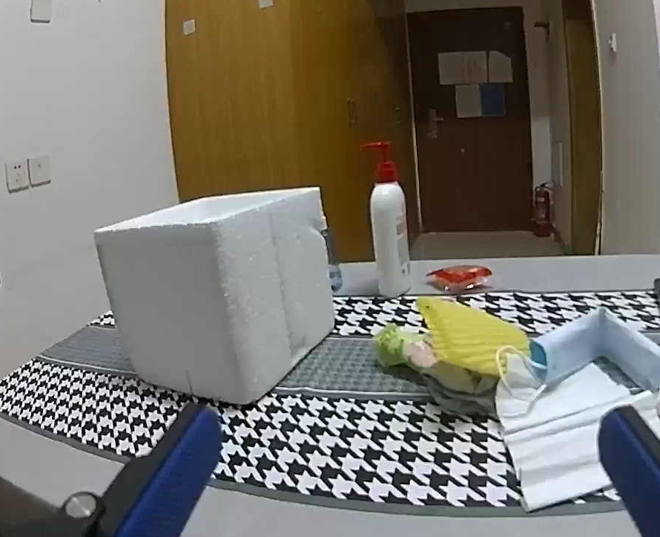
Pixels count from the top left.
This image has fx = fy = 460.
Camera distance of the point at column 638, row 232?

1.44 meters

How much distance separates the camera from the point at column 257, row 359?

0.38 meters

Can you estimate how far the point at column 638, row 232 is from the point at column 257, row 359?

1.63 meters

From the viewpoint of this shot, is the point at column 443, row 97 under 2 meters away? Yes or no?

no

What's the range from the camera to the point at column 47, row 498?

0.27 meters

Which is the closer of the two, the point at column 144, row 95 or the point at column 574, row 495?

the point at column 574, row 495

How far is it from the point at column 47, row 498 over to the point at column 574, row 495?

0.38 meters

distance from the point at column 144, row 95 to the point at column 443, row 97?

2.89 meters

